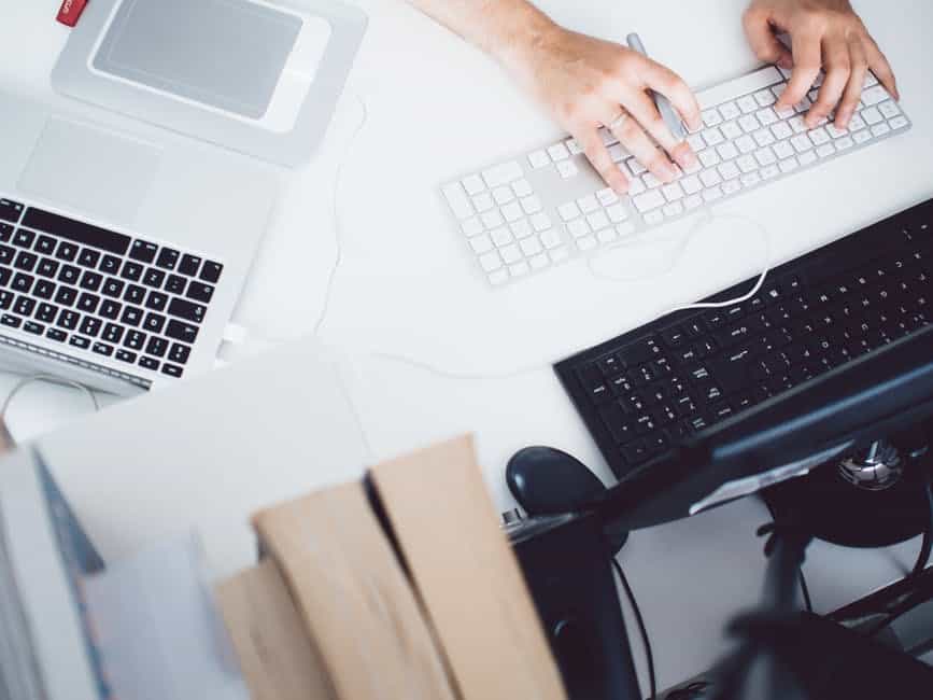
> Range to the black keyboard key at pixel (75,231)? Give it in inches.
47 inches.
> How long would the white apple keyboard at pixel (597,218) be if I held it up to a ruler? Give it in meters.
0.41 meters.
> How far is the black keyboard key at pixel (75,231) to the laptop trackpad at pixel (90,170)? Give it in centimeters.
6 centimeters.
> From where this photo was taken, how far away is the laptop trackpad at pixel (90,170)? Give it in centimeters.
122 centimeters.
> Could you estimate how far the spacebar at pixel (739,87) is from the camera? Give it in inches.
52 inches.
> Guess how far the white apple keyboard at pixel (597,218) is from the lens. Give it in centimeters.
127 centimeters.
